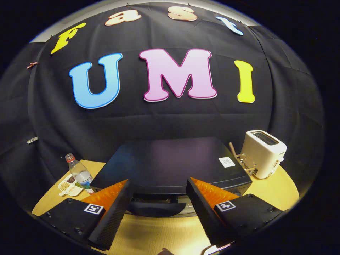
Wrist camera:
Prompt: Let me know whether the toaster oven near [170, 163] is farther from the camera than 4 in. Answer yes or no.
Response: yes

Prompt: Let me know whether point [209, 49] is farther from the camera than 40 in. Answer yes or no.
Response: no

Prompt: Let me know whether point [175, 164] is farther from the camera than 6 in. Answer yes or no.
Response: yes

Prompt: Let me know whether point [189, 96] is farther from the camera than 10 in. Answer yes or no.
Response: yes

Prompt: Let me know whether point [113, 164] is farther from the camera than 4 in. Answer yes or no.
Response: yes

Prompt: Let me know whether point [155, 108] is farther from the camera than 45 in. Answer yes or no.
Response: no

